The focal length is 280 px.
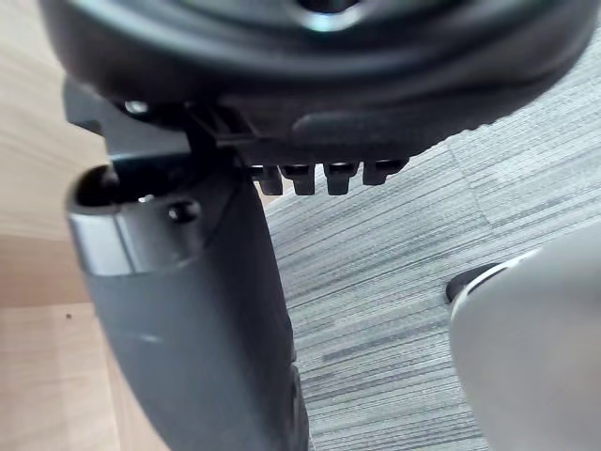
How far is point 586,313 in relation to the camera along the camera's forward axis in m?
0.149

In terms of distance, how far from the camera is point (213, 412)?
0.226ft

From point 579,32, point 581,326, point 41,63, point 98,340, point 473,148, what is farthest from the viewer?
point 98,340

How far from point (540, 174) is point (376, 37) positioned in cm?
59.4

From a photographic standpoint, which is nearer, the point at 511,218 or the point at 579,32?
the point at 579,32

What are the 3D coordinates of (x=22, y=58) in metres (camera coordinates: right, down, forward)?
(-0.224, -0.135, 0.214)

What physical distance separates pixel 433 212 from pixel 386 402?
0.371 metres

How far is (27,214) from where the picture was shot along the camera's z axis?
334mm

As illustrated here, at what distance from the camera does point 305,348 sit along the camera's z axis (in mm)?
605

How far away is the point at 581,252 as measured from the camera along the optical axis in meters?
0.129

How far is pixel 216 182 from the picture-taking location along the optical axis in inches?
2.35

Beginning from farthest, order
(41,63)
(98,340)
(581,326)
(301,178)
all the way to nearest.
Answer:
(98,340), (41,63), (581,326), (301,178)

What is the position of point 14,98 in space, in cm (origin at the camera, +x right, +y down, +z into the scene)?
(-24.8, -11.2, 23.3)

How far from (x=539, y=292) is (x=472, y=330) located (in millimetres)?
38

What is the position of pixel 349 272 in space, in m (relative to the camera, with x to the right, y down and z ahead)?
(0.091, 0.091, 0.588)

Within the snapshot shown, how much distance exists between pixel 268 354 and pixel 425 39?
76mm

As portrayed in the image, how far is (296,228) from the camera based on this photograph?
646mm

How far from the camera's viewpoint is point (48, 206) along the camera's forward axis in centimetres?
34.0

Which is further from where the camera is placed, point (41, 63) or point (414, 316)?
point (414, 316)

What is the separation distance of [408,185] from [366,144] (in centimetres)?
53.8

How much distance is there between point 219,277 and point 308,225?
577 millimetres

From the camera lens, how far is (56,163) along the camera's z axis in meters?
0.302

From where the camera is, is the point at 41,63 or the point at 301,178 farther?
the point at 41,63
